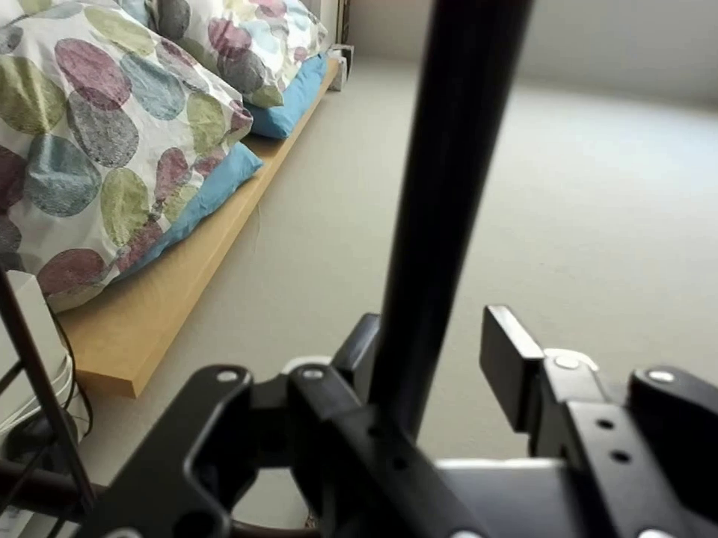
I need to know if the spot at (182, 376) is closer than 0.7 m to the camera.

No.

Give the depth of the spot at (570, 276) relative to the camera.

1.45 m.

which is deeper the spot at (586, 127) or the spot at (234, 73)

The spot at (586, 127).

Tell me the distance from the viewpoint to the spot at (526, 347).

0.15 m.

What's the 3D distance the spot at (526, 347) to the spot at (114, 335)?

0.97 m.

